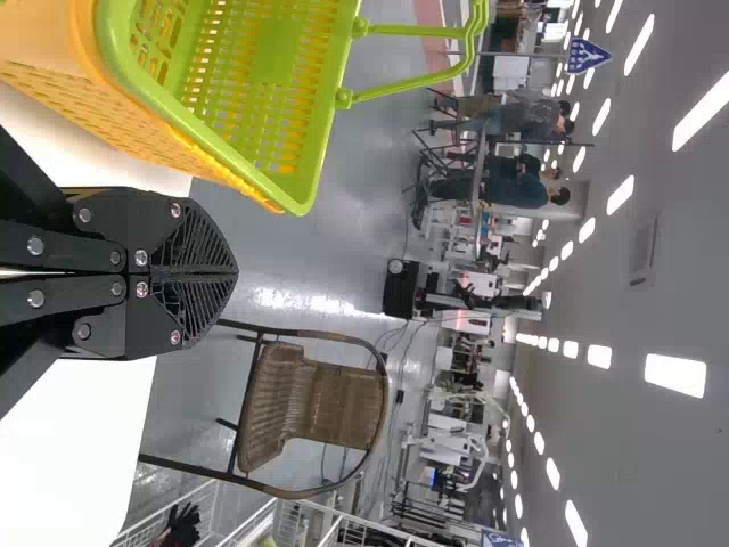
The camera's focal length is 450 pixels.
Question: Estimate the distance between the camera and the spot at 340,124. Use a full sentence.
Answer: The camera depth at the spot at 340,124 is 9 ft.

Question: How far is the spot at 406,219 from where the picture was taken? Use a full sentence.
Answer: Looking through the camera, the spot at 406,219 is about 16 ft away.

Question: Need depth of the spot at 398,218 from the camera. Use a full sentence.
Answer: In camera coordinates, the spot at 398,218 has a depth of 15 ft.

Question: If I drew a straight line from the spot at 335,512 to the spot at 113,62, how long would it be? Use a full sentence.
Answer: The 3D distance between the spot at 335,512 and the spot at 113,62 comes to 6 ft.

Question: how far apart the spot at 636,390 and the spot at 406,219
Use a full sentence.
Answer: The straight-line distance between the spot at 636,390 and the spot at 406,219 is 10 ft.

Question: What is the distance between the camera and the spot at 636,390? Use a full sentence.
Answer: The depth of the spot at 636,390 is 15 ft.

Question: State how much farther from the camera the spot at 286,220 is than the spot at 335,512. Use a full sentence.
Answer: The spot at 286,220 is more remote from the camera than the spot at 335,512 by 2 ft.

